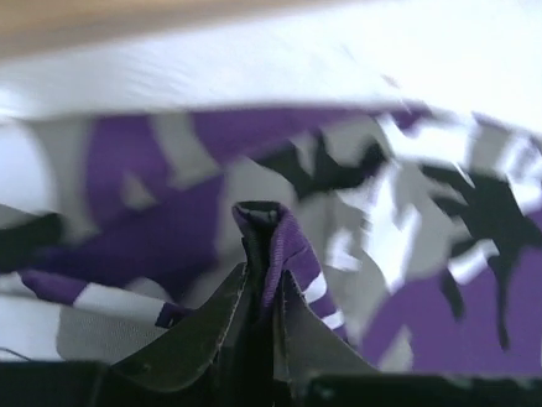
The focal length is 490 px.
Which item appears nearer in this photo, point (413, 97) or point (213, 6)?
point (213, 6)

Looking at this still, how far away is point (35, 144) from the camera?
0.762 feet

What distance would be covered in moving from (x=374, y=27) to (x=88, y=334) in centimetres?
22.6

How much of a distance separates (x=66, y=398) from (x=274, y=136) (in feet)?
0.800

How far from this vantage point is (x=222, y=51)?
259mm

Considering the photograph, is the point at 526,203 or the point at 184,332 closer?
the point at 184,332

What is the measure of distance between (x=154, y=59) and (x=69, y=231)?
94 mm

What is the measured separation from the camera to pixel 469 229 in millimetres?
313

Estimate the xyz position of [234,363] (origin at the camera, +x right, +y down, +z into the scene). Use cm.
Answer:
(-0.7, 3.0, 8.9)

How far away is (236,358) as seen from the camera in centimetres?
9.4

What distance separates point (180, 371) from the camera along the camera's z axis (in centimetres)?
7.1

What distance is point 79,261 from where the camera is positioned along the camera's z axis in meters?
0.238

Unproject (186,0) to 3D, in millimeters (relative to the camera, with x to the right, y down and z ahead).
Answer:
(-34, -82, 201)

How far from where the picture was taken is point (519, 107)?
12.86 inches

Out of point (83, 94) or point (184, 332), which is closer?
point (184, 332)

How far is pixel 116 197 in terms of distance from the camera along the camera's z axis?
0.797 ft

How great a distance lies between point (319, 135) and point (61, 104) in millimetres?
136

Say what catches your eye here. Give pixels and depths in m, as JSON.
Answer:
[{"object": "trousers", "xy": [481, 280], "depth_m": 0.320}]
